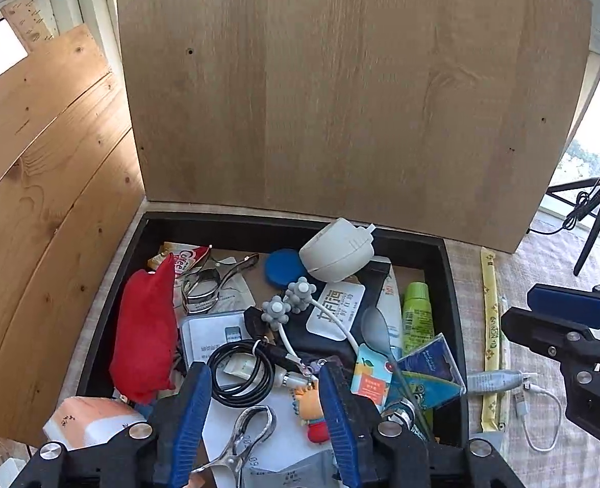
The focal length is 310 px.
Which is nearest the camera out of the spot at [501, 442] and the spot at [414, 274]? the spot at [501, 442]
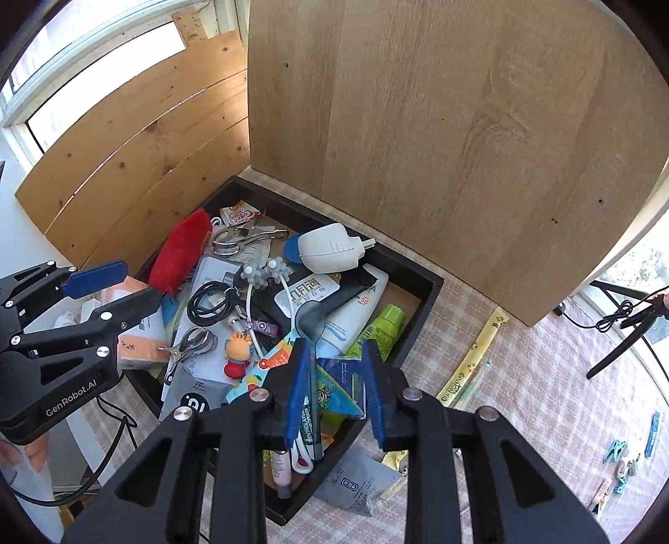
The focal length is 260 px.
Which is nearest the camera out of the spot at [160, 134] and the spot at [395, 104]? the spot at [395, 104]
